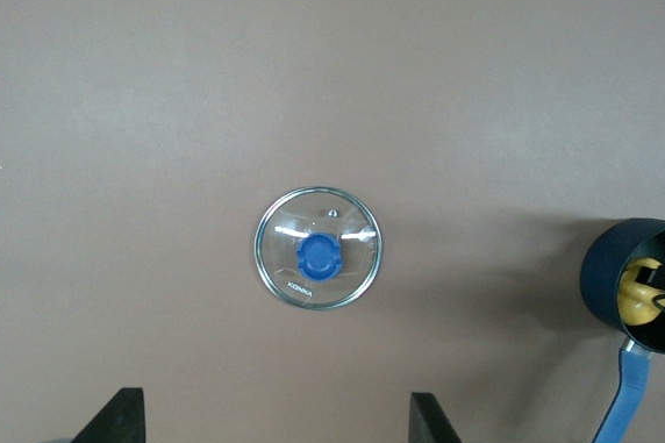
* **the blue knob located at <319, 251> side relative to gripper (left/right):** right
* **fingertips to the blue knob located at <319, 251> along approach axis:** 0.40 meters
